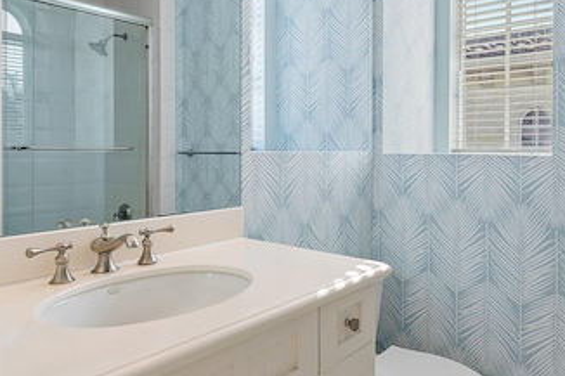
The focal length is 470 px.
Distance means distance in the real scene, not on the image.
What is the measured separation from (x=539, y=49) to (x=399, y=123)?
27.5 inches

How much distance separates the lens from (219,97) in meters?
1.44

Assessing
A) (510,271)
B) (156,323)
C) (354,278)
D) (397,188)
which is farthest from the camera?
(397,188)

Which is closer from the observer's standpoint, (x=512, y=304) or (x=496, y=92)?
(x=512, y=304)

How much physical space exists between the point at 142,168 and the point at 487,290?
1277mm

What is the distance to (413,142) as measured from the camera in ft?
6.92

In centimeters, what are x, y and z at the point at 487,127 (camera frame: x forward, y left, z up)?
(209, -97, 29)

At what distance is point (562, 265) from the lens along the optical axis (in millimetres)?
1511

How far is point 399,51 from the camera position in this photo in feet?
6.56

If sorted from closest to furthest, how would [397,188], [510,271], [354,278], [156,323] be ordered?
[156,323], [354,278], [510,271], [397,188]

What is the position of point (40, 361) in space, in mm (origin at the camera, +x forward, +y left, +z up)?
(702, 314, -227)

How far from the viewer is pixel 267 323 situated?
83 centimetres

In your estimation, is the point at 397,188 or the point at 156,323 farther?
the point at 397,188

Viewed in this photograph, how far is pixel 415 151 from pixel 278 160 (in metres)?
0.77

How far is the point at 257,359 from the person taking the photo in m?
0.85

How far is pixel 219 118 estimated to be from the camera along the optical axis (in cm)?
146

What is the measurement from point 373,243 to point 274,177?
644 millimetres

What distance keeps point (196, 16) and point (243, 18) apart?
0.54 feet

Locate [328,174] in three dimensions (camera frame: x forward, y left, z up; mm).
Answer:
(1838, -191, 59)

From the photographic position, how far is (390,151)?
2.00 m

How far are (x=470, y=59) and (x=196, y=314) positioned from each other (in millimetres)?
1843

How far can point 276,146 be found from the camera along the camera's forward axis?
2.13 meters

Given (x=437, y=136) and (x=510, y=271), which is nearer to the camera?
(x=510, y=271)
